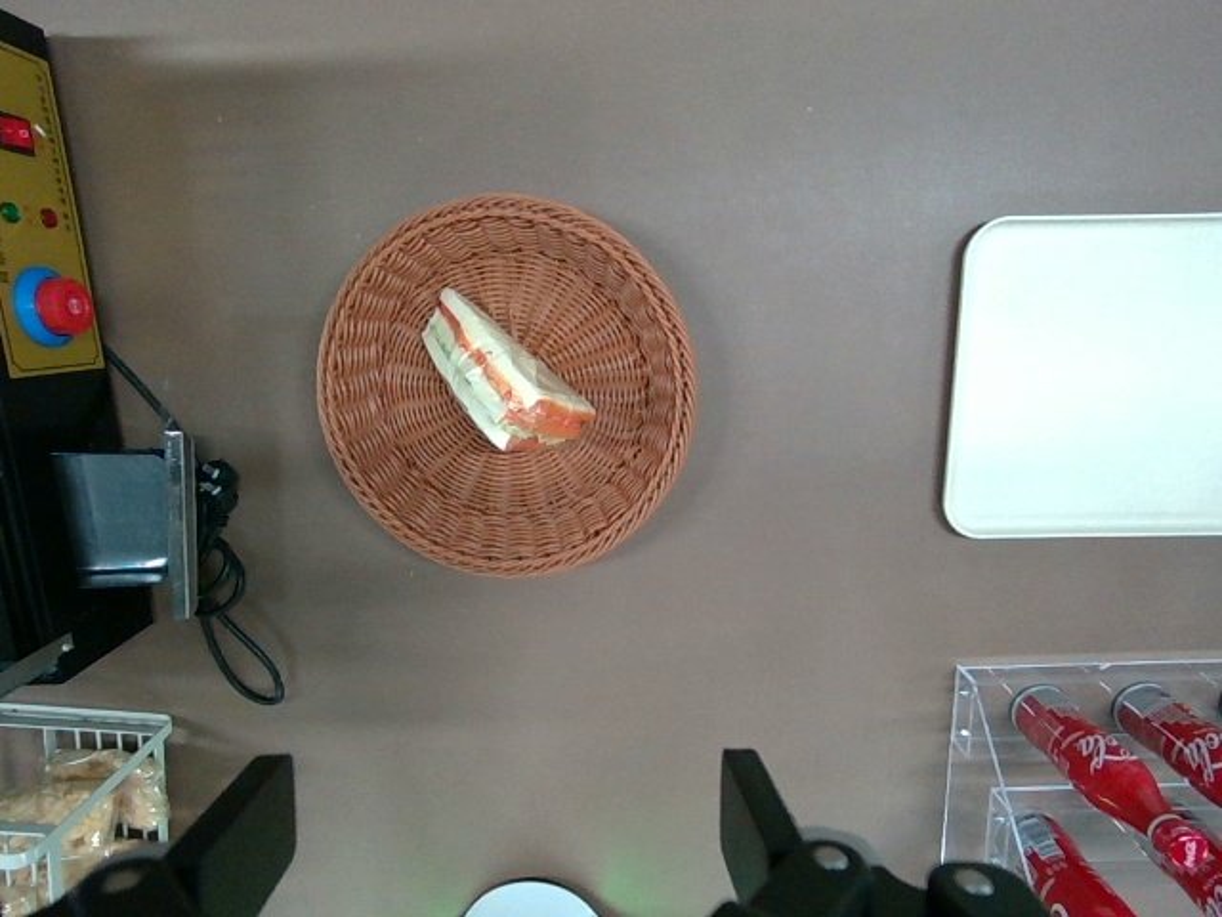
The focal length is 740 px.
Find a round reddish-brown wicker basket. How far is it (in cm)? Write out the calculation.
Location: (382, 459)
Edge pixels: (506, 195), (506, 575)
Apparent size = 575 - 195 = 380 px
Real size ~ 29.4 cm
Depth = focal length * real size / apparent size = 740 * 29.4 / 380 = 57.3 cm
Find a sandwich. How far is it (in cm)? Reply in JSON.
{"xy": [503, 373], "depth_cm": 51.5}
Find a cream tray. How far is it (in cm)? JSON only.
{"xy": [1089, 383], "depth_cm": 61.4}
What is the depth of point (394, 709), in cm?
69.3
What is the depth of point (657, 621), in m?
0.670
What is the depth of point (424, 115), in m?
0.582
